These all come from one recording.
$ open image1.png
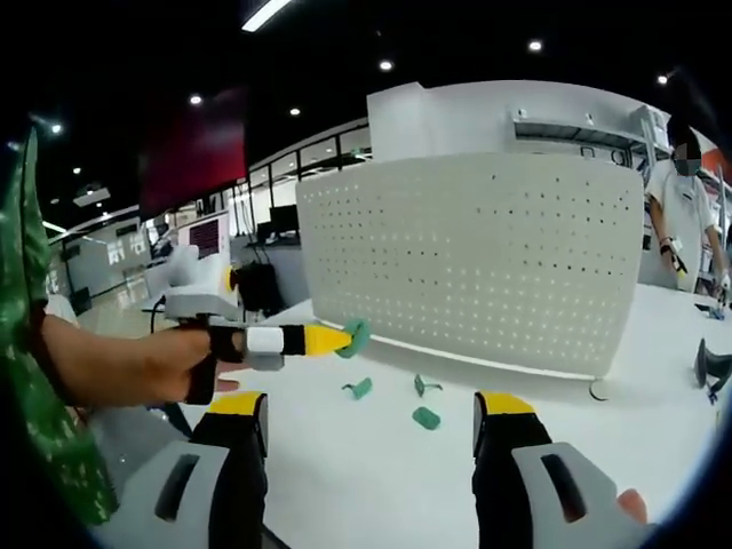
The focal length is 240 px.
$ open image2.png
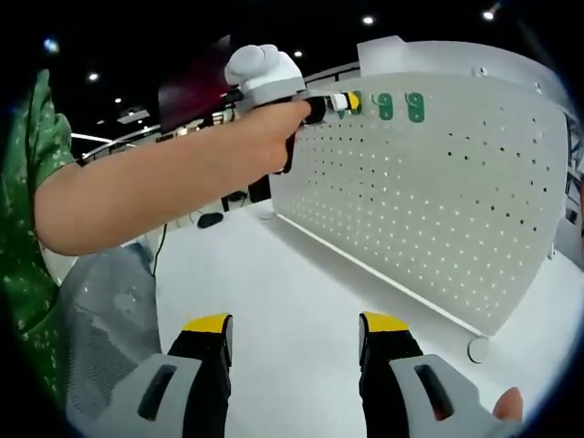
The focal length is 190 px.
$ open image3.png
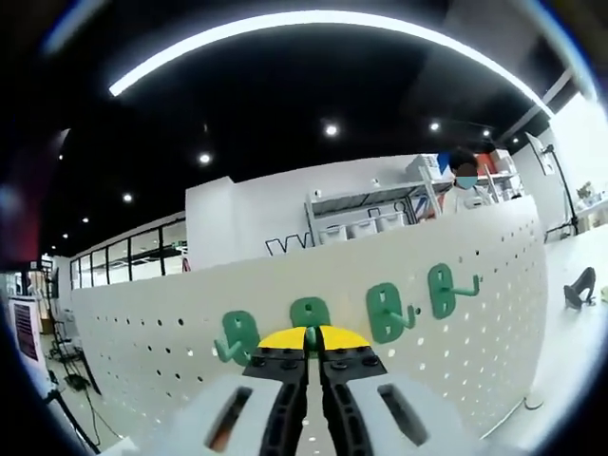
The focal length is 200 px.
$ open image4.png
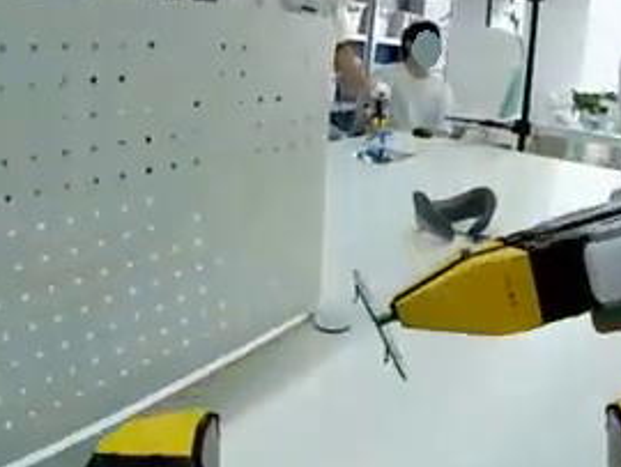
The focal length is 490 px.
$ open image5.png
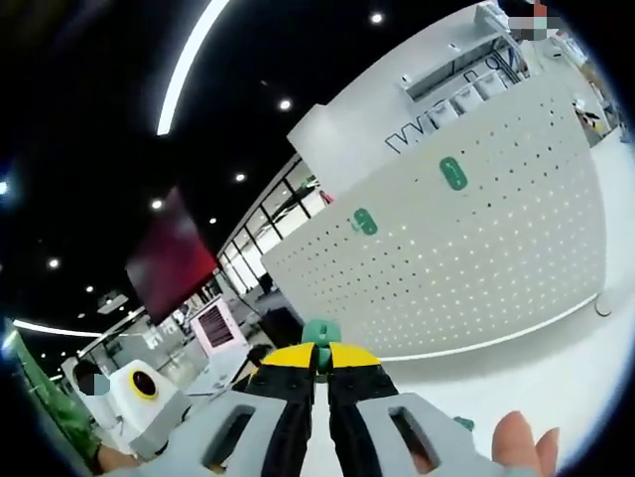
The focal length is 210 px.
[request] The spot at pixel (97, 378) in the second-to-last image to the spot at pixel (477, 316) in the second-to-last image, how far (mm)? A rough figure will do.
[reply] 370
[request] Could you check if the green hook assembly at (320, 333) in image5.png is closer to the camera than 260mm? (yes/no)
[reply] Yes.
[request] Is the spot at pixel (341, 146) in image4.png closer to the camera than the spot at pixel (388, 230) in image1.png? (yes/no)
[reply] No.
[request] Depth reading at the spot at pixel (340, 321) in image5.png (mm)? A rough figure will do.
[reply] 464
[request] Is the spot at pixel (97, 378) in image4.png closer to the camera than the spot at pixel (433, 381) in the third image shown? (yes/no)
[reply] No.
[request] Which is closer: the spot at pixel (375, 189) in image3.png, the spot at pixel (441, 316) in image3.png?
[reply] spot at pixel (441, 316) in image3.png
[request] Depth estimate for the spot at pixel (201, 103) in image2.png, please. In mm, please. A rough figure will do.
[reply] 645
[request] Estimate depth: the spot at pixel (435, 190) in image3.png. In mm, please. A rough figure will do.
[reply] 2348
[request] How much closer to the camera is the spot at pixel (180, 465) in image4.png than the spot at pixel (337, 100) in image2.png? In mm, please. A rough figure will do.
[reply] 105
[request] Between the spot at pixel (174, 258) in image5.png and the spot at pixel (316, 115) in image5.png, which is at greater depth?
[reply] spot at pixel (316, 115) in image5.png
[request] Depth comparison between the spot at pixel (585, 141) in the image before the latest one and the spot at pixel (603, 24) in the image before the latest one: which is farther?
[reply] spot at pixel (603, 24) in the image before the latest one
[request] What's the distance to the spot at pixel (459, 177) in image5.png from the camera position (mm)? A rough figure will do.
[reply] 216
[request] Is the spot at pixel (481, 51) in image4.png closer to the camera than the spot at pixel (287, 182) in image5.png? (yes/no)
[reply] Yes.
